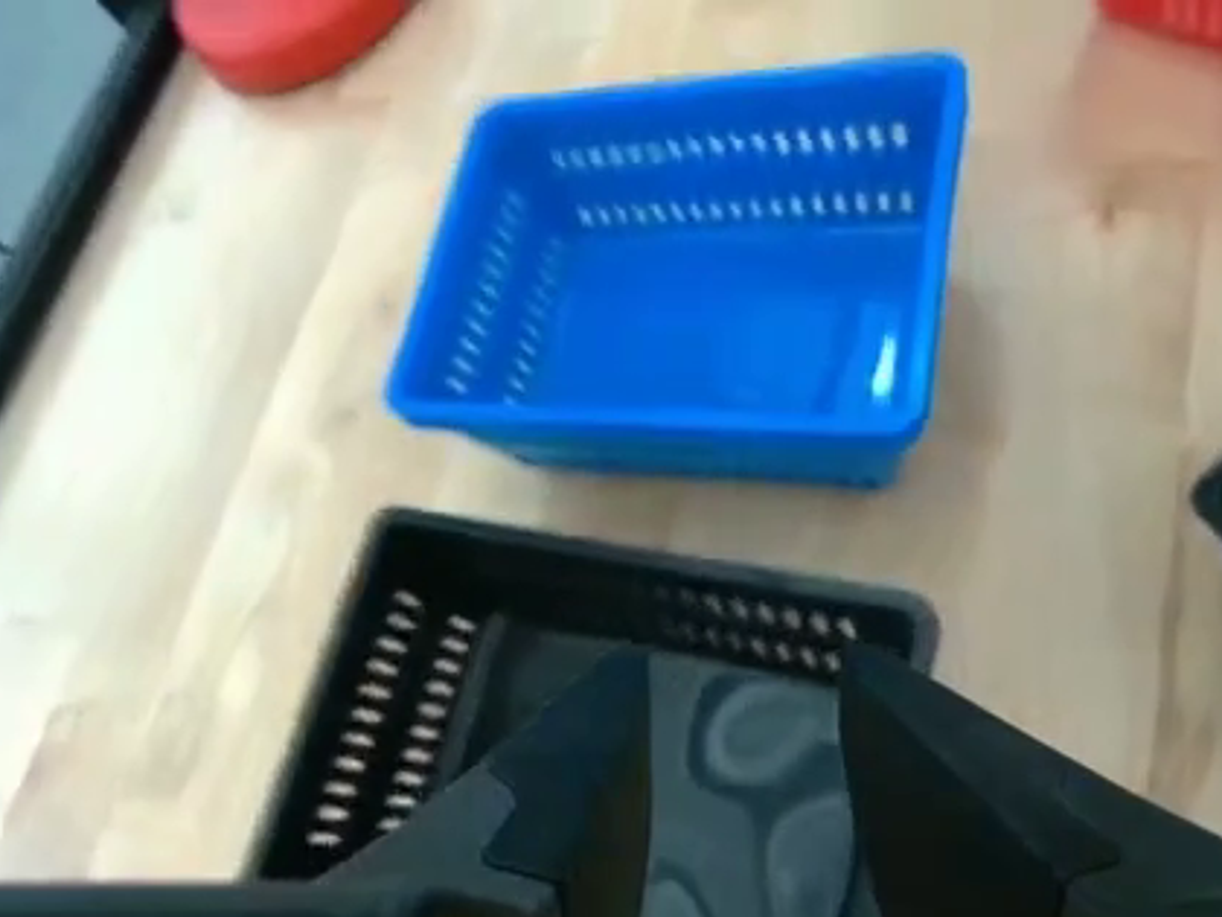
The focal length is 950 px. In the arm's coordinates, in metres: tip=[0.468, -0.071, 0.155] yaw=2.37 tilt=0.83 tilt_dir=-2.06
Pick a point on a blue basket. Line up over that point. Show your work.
Blue basket: pixel (685, 295)
Where the gripper would land: (881, 853)
Gap right in the picture ≈ -0.046 m
Gap up in the picture ≈ 0.182 m
Picture right, in the arm's axes = (cos(yaw), sin(yaw)) = (cos(2.37), sin(2.37)) = (-0.717, 0.697)
Picture up, in the arm's axes = (-sin(yaw), cos(yaw)) = (-0.697, -0.717)
Move = gap right × picture right + gap up × picture up = -0.046 × (-0.717, 0.697) + 0.182 × (-0.697, -0.717) = (-0.094, -0.163) m
Goal = tip + move = (0.468, -0.071) + (-0.094, -0.163) = (0.374, -0.234) m
Length of the move = √((-0.094)² + (-0.163)²) = 0.188 m
Lined up already (within 0.02 m)? 0.188 ≥ 0.02, so no
